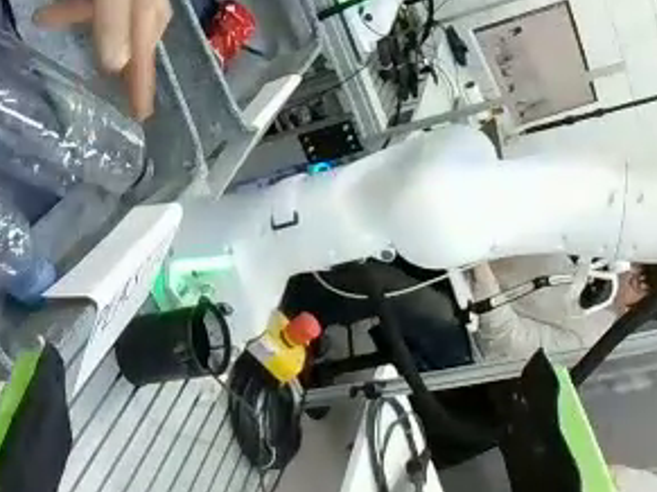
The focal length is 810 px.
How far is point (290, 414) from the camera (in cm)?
112.8
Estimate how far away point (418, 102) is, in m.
2.20
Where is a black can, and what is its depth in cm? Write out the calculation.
Pixel: (174, 346)
Opposite edges: (168, 312), (177, 377)
Size in the image = √((177 − 168)² + (377 − 312)²) = 66 px
Physical size ≈ 7.1 cm
Distance from the camera = focal length × physical size / size in the image = 810 × 7.1 / 66 = 87.1 cm
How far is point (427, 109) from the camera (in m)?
2.24
